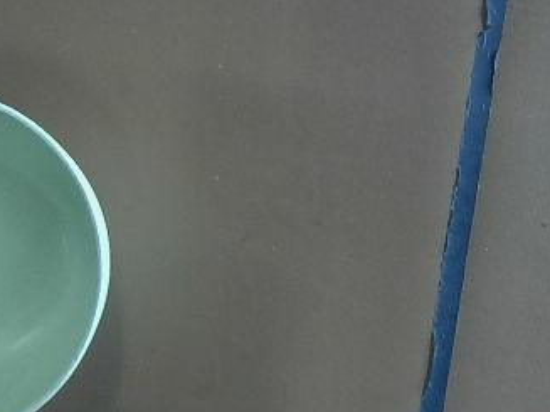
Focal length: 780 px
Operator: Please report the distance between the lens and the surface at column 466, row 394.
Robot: 338 millimeters.
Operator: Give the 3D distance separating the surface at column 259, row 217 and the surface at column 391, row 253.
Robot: 60 millimeters.
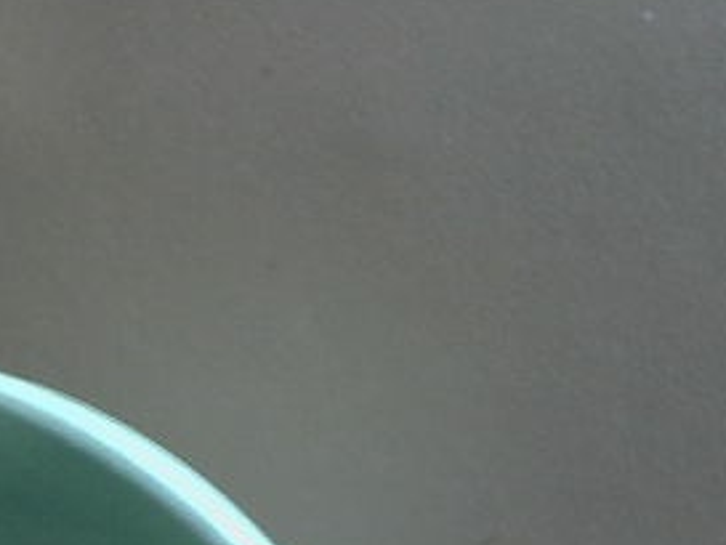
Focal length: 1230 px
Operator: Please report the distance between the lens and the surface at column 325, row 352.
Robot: 175 millimeters.
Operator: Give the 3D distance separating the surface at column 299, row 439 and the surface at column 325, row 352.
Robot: 13 millimeters.
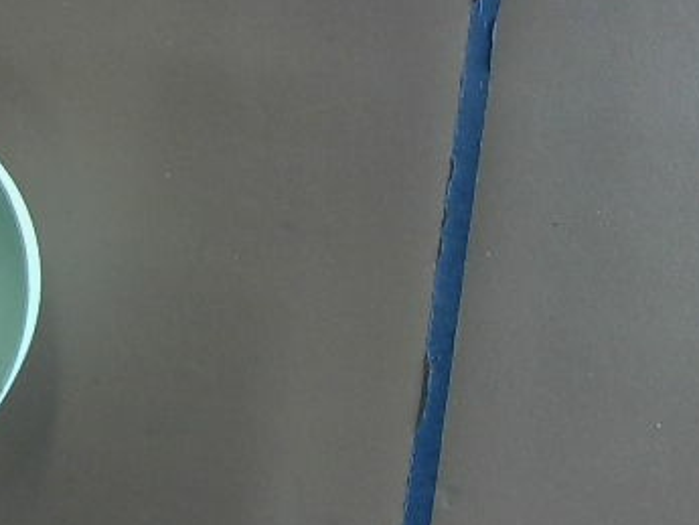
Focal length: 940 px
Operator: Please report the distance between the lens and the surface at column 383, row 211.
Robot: 347 millimeters.
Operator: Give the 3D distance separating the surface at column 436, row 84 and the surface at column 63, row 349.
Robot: 171 millimeters.
